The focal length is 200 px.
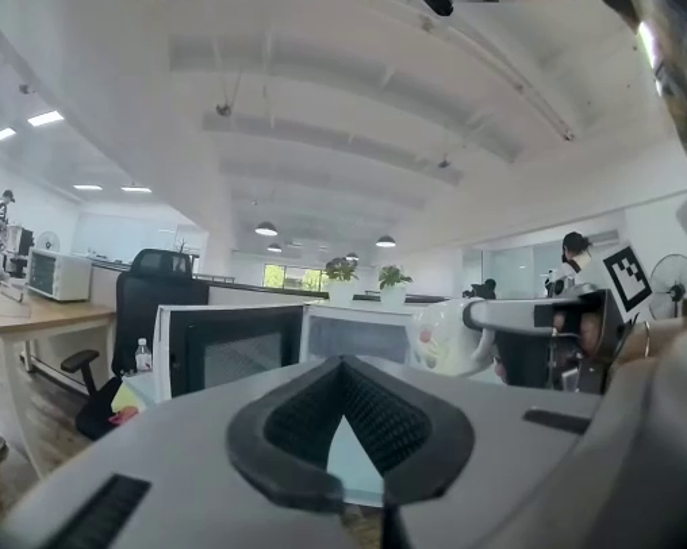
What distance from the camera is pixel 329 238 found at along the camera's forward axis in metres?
6.544

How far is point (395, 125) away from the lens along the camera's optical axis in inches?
105.94

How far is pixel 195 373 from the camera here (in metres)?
0.273

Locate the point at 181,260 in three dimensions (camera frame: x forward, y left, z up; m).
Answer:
(0.963, 0.908, 0.060)

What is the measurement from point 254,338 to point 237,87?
3.403 meters

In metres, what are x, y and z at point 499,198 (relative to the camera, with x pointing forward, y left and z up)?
(3.184, -3.011, 1.387)

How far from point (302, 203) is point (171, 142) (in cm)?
332.2

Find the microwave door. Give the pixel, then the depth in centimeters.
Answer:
(227,357), 34.2 centimeters

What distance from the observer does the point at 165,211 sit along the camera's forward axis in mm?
3628

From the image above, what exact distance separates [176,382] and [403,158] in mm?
4343

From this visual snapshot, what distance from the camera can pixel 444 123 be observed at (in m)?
2.361

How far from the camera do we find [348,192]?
4.584 meters

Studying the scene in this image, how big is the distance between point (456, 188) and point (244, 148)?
15.367 feet

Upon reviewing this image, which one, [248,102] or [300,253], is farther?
[300,253]

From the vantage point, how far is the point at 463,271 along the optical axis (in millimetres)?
4647

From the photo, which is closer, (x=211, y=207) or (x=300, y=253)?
(x=211, y=207)

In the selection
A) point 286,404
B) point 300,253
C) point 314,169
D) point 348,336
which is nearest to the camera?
point 286,404

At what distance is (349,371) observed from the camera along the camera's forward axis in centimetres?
10.1
